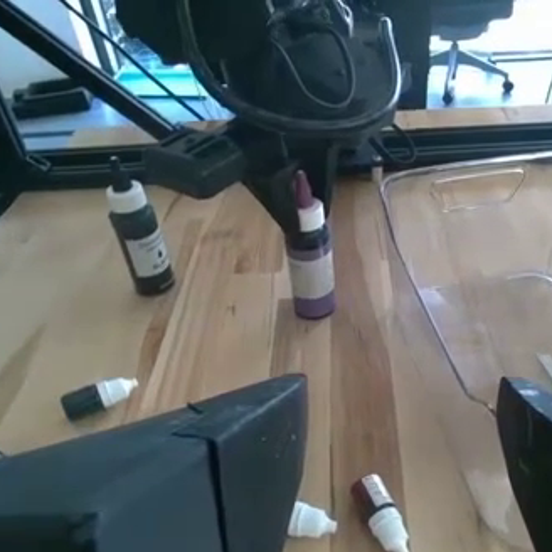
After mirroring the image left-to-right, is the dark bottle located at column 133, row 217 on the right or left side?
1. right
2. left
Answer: 1
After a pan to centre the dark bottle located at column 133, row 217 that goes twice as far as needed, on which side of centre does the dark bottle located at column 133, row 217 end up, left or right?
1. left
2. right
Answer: 2
